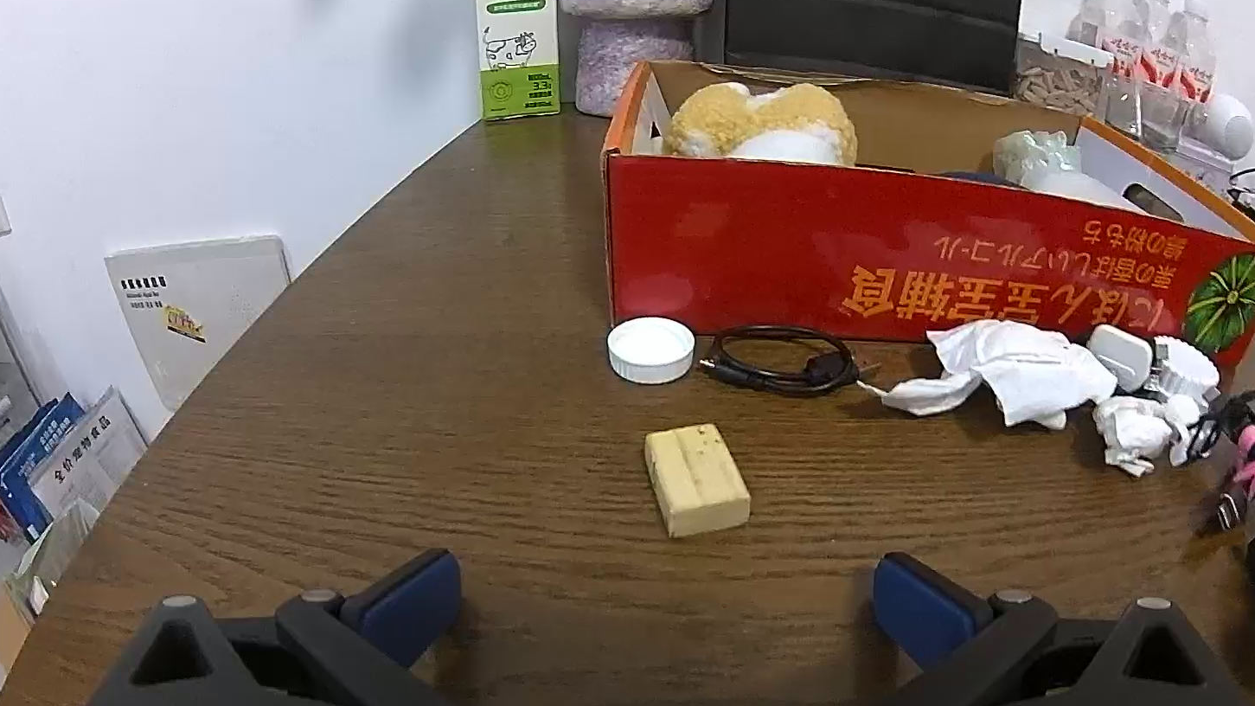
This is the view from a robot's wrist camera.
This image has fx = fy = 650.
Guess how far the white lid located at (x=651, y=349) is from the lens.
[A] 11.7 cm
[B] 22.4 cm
[B]
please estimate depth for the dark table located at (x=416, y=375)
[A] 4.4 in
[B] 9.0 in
[B]
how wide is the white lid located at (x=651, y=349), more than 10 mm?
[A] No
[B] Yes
[B]
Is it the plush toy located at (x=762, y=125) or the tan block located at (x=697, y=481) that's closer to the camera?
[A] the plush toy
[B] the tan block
[B]
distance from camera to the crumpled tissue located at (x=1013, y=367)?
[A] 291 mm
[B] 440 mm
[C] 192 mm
[C]
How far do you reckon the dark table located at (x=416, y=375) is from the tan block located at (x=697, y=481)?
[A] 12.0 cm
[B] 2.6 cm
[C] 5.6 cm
[A]
